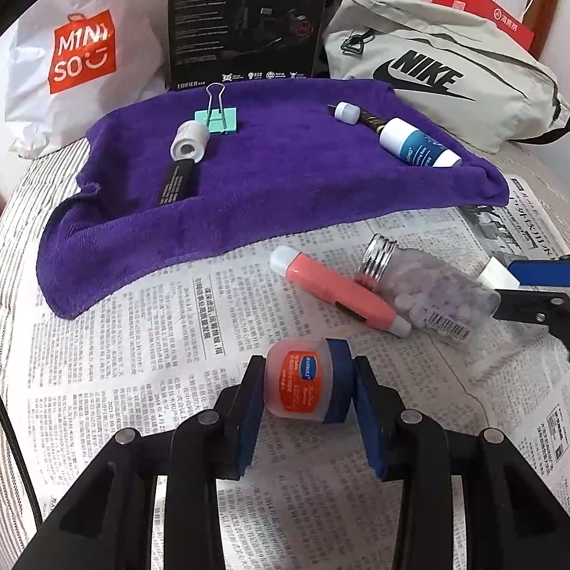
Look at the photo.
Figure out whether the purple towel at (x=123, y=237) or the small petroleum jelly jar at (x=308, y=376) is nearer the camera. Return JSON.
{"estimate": "small petroleum jelly jar"}
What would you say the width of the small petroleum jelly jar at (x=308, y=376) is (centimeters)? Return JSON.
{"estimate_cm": 3.5}
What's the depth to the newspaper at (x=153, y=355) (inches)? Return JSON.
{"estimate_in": 5.1}
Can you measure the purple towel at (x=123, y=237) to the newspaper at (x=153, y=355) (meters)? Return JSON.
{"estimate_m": 0.066}
